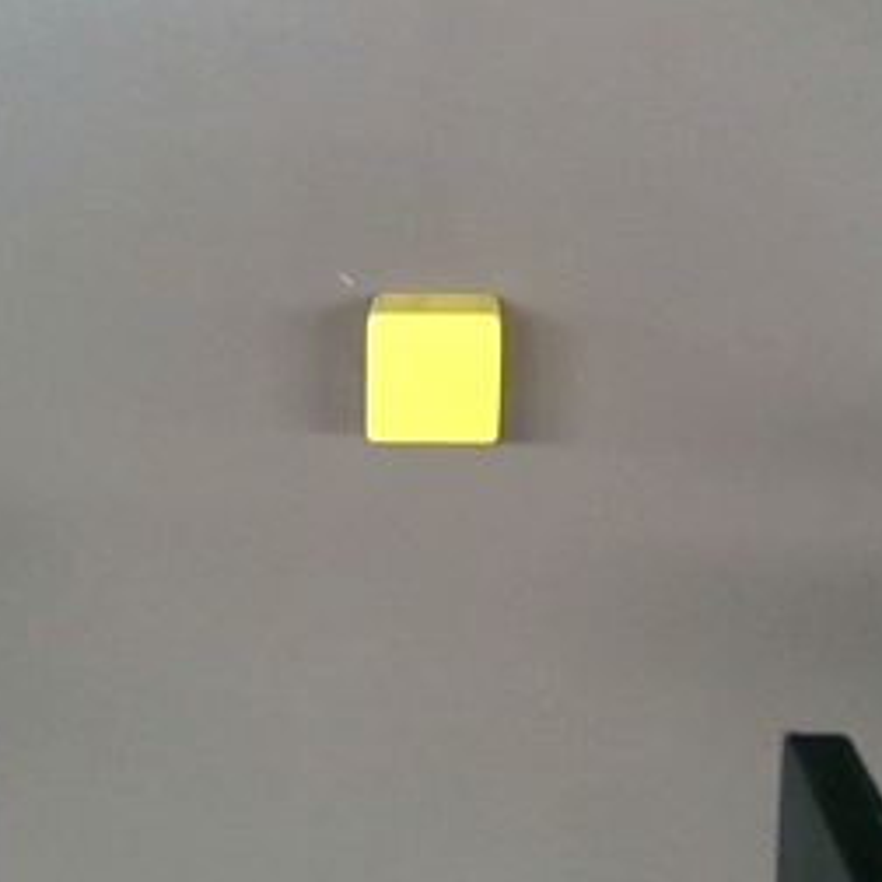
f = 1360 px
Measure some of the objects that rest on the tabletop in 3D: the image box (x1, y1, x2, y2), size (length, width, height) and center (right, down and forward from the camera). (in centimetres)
- yellow cube: [364, 294, 504, 444], [5.0, 4.9, 5.2], [-0.2, -3.1, 52.9] cm

